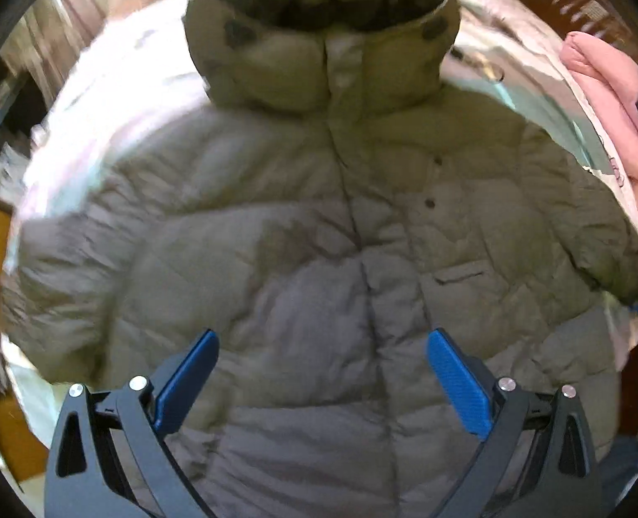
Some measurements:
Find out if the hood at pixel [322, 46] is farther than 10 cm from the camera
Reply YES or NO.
YES
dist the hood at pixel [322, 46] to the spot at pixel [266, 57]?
about 5.4 cm
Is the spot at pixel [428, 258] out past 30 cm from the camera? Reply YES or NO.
NO
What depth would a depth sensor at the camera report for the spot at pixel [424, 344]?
about 18.1 cm
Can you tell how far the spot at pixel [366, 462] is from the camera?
about 14.8 cm
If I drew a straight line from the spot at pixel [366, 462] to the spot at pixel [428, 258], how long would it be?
about 17.4 cm
